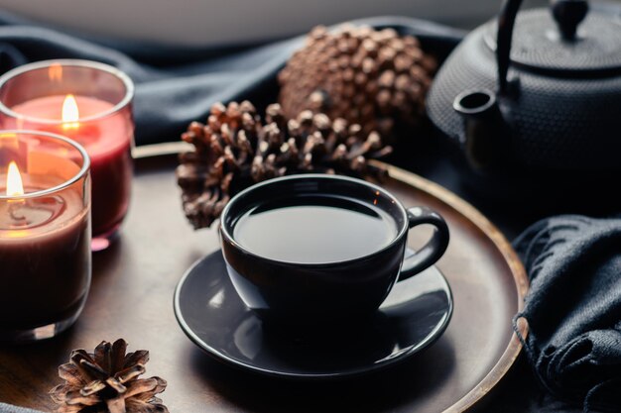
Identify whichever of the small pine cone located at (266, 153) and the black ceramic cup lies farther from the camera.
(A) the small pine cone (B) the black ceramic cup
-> A
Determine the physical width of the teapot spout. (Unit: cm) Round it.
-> 3 cm.
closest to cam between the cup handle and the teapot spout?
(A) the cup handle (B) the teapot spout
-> A
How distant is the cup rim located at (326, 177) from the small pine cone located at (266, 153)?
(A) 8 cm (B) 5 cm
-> A
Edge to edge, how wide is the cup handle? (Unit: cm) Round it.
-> 2 cm.
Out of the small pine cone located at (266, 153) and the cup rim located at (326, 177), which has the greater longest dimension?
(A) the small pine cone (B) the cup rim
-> A
